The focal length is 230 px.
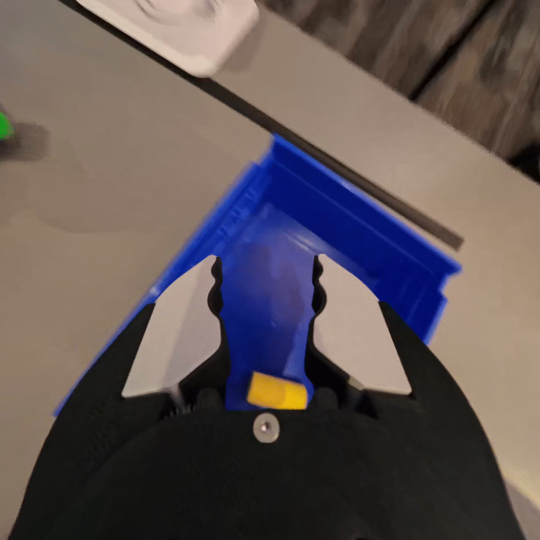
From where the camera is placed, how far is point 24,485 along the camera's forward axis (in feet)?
0.755

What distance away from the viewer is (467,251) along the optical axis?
0.332 m

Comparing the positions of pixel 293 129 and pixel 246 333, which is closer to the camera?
pixel 246 333

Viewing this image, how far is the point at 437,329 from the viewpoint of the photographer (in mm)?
308

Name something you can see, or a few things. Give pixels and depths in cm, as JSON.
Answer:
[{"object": "white moulded tray", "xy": [181, 32], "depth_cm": 32.3}, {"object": "black edge strip", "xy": [263, 117], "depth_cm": 32.5}, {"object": "green cylinder block", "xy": [4, 128], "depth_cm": 24.7}, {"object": "blue bin", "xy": [336, 210], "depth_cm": 24.3}, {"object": "yellow block", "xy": [276, 391], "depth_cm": 23.8}]

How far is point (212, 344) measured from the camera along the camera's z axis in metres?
0.074

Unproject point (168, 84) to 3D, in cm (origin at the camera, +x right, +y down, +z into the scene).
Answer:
(-14.0, -25.8, 31.5)

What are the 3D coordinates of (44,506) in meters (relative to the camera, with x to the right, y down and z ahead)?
(-0.042, 0.044, 0.043)

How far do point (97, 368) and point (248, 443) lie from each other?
0.050 m

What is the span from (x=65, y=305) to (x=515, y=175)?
0.667 m

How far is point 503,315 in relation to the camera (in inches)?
12.77

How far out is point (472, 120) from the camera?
4.221 feet

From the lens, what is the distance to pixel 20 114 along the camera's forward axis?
0.285m

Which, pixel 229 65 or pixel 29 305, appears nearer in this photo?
pixel 29 305

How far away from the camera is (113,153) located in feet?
0.958

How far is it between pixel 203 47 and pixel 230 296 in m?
0.357

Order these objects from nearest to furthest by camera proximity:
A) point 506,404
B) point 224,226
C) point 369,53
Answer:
point 224,226, point 506,404, point 369,53

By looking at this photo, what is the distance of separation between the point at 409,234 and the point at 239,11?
16.32 inches
